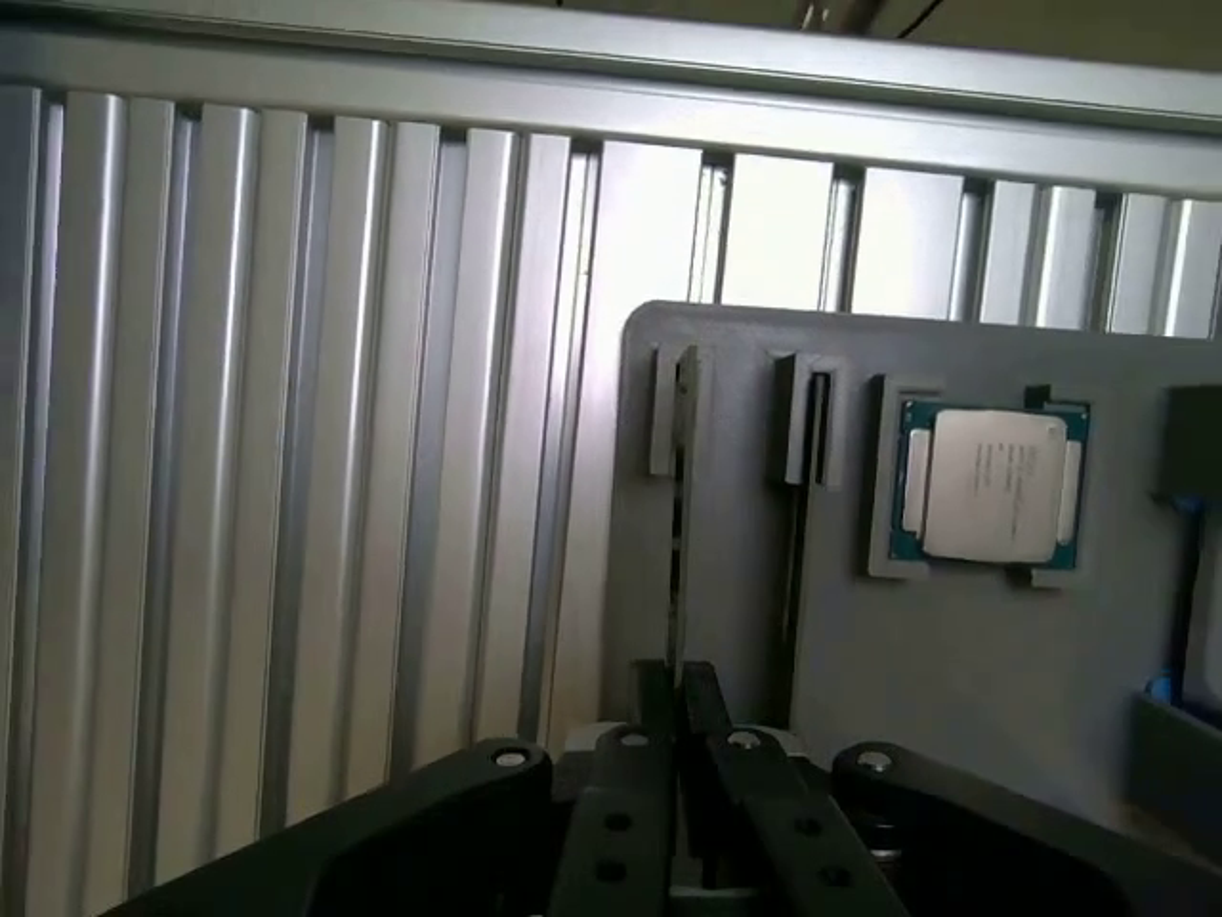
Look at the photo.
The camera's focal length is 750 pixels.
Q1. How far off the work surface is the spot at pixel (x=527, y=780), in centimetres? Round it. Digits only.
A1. 13

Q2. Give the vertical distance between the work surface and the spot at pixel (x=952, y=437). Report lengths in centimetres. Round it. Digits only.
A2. 2

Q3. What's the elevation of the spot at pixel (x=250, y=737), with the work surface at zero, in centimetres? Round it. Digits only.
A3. 0

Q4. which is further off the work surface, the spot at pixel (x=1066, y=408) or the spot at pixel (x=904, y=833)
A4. spot at pixel (x=904, y=833)

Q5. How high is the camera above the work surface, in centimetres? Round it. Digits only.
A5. 23

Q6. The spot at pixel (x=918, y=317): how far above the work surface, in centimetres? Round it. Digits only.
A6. 0

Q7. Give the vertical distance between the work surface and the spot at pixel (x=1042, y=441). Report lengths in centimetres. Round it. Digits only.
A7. 2

